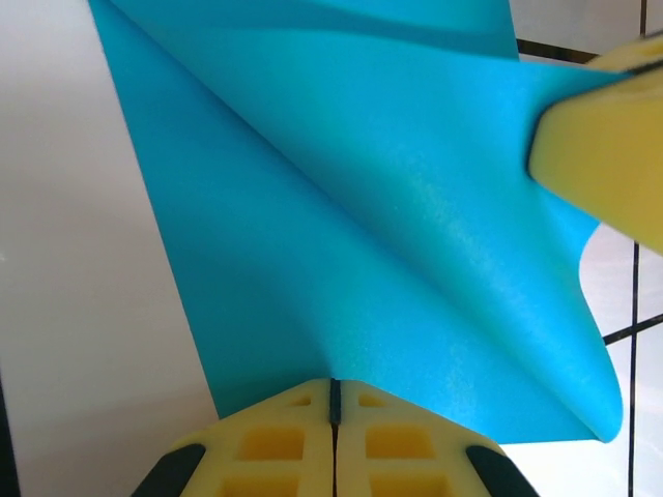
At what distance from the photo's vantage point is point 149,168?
0.07 meters

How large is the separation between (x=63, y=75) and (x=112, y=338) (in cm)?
4.6

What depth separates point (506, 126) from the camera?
0.264ft

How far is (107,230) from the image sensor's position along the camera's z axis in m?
0.07

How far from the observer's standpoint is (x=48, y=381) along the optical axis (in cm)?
6.9

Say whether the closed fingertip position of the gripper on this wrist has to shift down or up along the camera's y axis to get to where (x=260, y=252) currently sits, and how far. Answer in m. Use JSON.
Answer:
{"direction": "up", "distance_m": 0.034}

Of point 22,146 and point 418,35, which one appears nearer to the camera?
point 22,146

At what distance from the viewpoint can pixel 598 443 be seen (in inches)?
6.12

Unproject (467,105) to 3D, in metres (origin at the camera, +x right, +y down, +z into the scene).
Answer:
(0.026, -0.028, 0.078)

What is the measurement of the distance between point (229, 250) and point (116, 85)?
3.6cm

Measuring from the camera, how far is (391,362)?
10.2cm

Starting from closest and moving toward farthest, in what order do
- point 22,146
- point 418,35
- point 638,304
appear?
point 22,146
point 418,35
point 638,304

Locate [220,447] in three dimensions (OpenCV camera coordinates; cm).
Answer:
(-1.7, 3.1, 6.4)

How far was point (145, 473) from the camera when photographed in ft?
0.26

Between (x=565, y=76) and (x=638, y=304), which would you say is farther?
(x=638, y=304)

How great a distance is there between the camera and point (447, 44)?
0.10 m

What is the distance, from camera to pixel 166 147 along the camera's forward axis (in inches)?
2.98

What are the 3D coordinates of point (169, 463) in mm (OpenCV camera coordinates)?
(-24, 31, 60)

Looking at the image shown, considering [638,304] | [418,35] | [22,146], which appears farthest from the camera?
[638,304]

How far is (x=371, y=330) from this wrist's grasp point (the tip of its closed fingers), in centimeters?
1.8

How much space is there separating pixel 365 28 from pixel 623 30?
0.364 ft

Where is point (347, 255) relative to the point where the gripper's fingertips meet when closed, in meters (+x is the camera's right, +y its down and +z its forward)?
(0.003, -0.033, 0.001)

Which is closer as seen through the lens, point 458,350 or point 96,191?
point 96,191

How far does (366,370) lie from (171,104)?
72mm

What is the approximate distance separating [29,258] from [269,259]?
0.04 meters

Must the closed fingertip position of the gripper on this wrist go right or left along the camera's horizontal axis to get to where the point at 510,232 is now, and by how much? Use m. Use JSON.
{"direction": "right", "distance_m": 0.038}

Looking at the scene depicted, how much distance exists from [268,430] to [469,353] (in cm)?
6.1
